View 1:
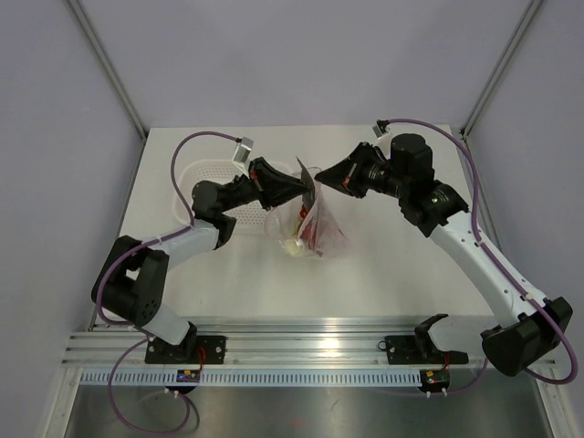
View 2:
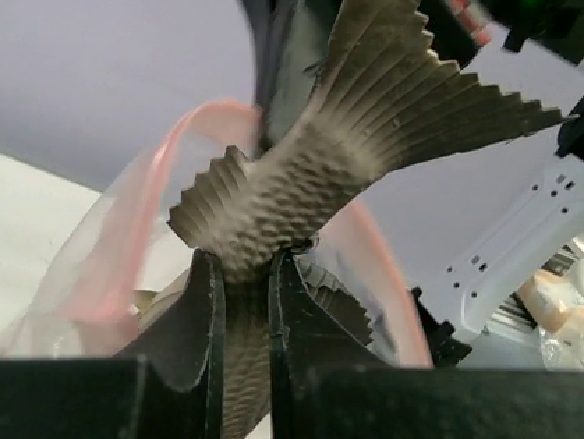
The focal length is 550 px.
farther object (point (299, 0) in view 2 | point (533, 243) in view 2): point (533, 243) in view 2
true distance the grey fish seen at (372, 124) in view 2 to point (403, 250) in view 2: 31.8 inches
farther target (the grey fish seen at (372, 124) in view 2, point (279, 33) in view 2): point (279, 33) in view 2
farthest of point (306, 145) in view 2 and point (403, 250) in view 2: point (403, 250) in view 2
